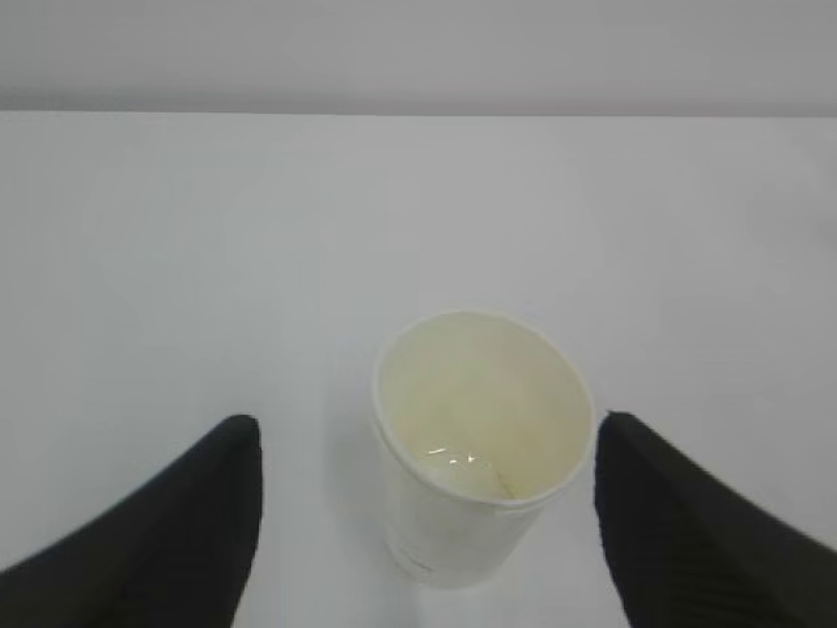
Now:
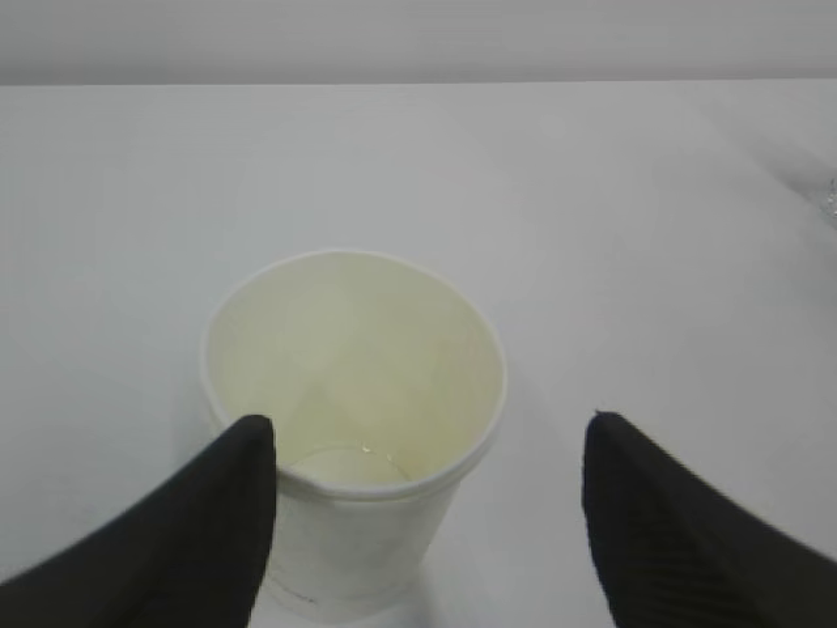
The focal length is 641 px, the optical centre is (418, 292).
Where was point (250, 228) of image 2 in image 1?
[388, 252]
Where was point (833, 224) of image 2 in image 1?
out of view
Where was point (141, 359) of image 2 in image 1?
[304, 360]
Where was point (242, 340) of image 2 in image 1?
[400, 373]
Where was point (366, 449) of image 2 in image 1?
[475, 457]
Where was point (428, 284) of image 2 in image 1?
[542, 346]
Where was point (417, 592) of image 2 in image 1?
[507, 576]
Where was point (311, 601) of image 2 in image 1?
[431, 569]
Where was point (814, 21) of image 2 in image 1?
out of view
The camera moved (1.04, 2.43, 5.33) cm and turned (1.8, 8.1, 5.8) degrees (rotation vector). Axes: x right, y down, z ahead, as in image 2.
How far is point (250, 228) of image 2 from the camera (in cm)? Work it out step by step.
Same point in image 1: (388, 252)
Lens distortion: small
Without the rotation = (388, 252) rotated by (-1.8, -8.1, -5.8) degrees = (293, 280)
Shift in y = 280 − 228 = 52 px
Pixels from centre = 280 − 292 = -12 px
Depth = (focal length × move down − pixels from centre × move ahead) / shift = (641 × 2.43 − (-12) × 5.33) / 52 = (1557.63 − (-63.96)) / 52 = 1621.59 / 52 = 31.2 cm
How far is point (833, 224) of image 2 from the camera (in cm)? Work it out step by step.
Same point in image 1: out of view, so can't triangulate
Depth by eye ≈ 38.5 cm
